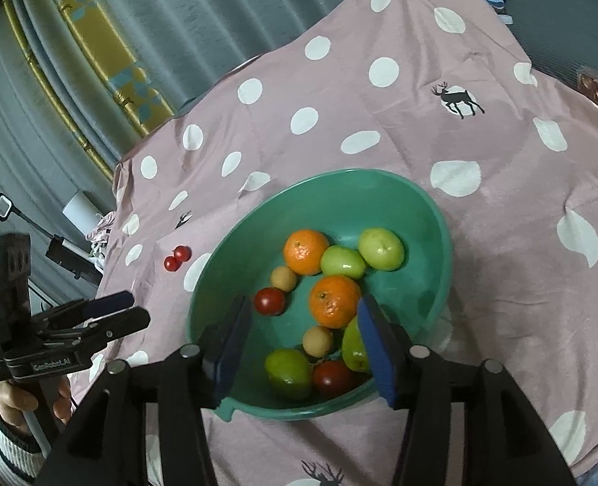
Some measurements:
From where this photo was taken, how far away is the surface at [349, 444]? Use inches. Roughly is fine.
5 in
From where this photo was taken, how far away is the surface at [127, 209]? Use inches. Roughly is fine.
28 in
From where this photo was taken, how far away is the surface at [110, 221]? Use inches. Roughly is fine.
31 in
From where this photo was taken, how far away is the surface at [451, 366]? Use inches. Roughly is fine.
3 in
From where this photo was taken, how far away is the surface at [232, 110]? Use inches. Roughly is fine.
23 in
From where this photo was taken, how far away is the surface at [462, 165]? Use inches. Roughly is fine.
10 in
